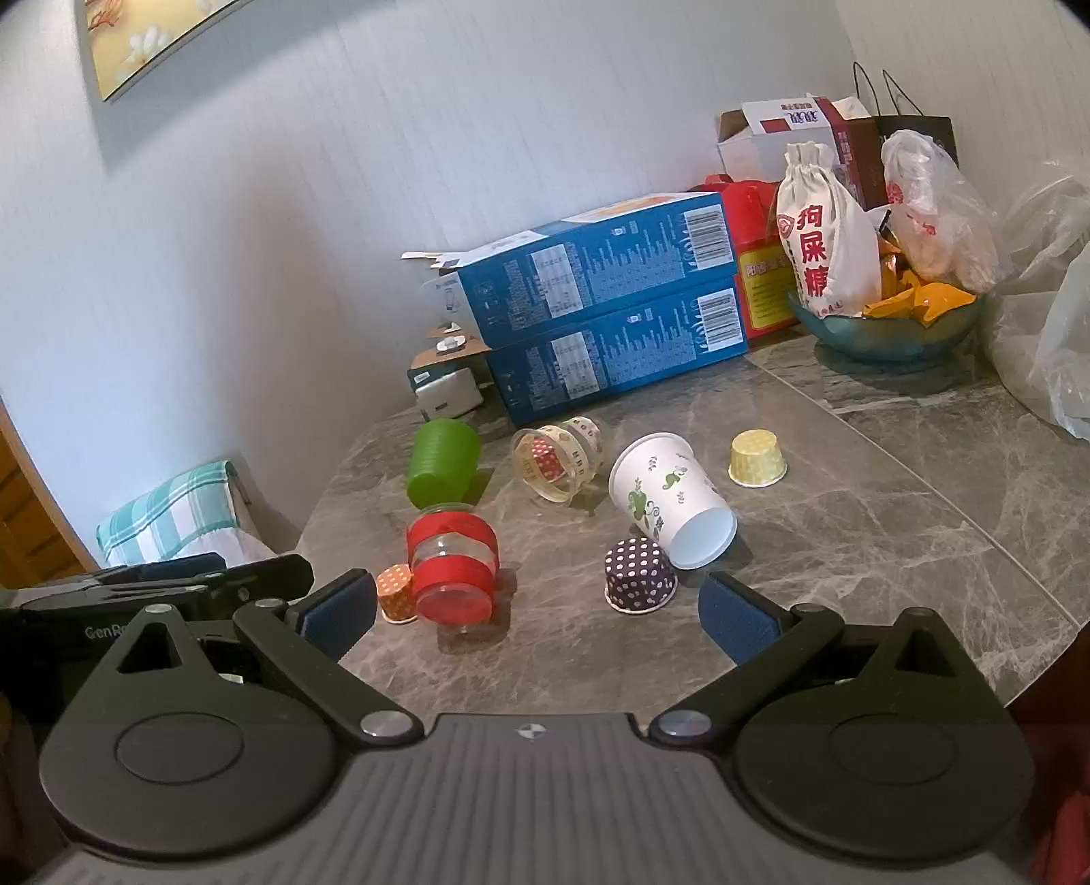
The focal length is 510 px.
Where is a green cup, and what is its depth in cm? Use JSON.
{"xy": [441, 471], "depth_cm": 48.0}
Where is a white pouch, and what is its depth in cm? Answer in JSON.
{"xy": [830, 241], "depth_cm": 41.8}
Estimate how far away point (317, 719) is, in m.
0.054
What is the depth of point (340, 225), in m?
0.717
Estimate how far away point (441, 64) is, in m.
0.617
